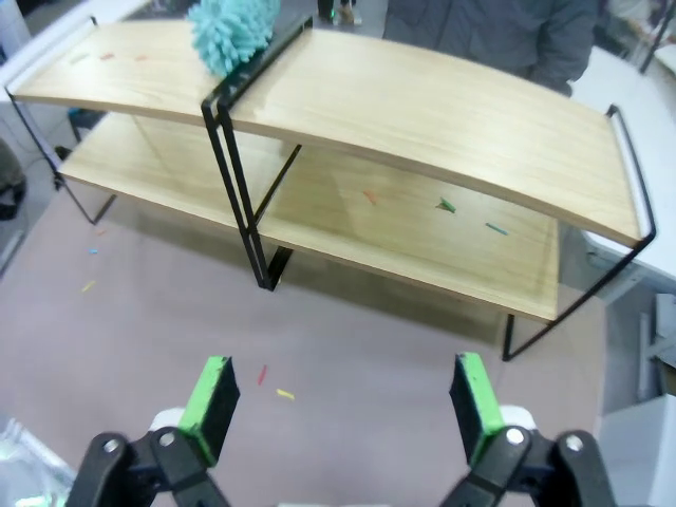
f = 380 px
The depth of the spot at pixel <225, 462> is 0.476 metres.
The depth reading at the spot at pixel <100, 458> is 0.071 metres.
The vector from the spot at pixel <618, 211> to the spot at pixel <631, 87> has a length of 1.346 metres.
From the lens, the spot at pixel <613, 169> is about 0.308 metres away.
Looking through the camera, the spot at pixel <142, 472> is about 0.078 metres away.
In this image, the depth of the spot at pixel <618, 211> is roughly 0.278 metres.
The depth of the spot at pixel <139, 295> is 0.599 metres.
